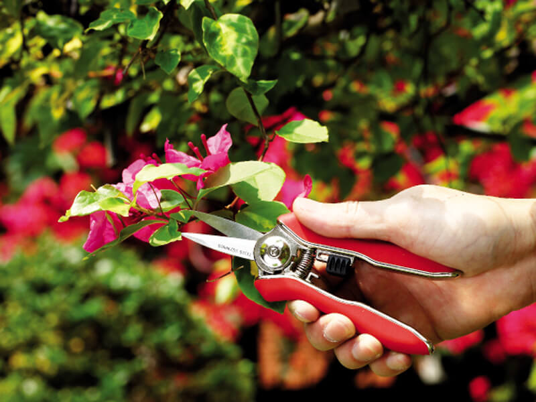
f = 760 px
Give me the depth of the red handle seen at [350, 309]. The camera is 0.472m from the red handle seen at [350, 309].
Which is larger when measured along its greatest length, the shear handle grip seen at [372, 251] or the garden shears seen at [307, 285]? The garden shears is bigger.
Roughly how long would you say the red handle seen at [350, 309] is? It's about 0.114m long.
